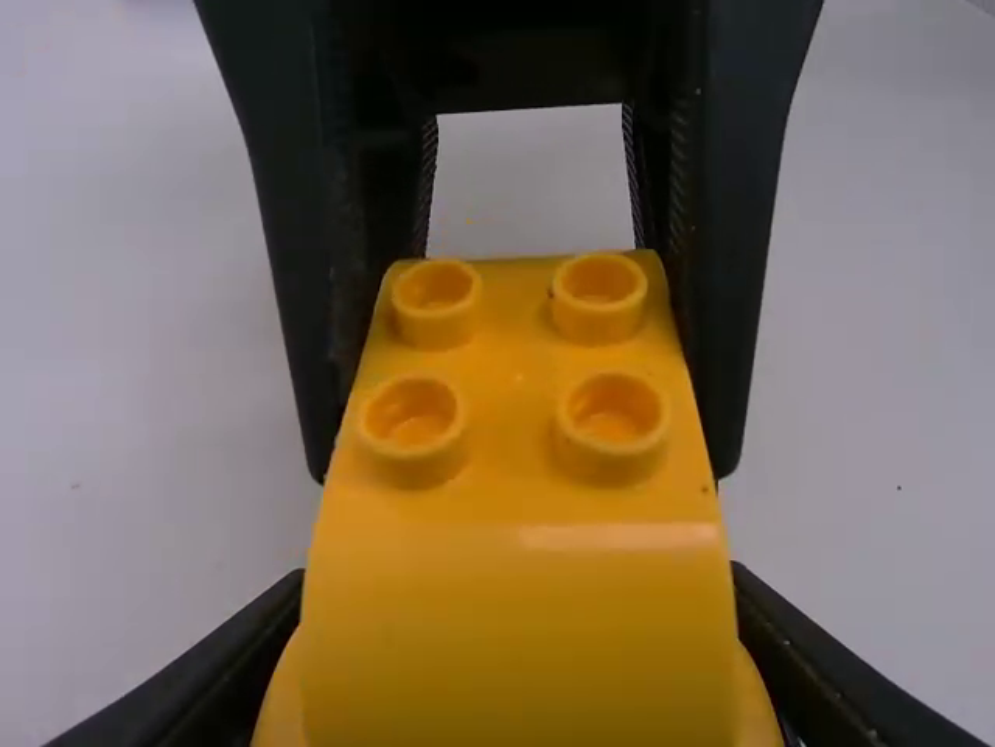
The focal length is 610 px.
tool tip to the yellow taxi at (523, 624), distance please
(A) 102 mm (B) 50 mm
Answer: (B) 50 mm
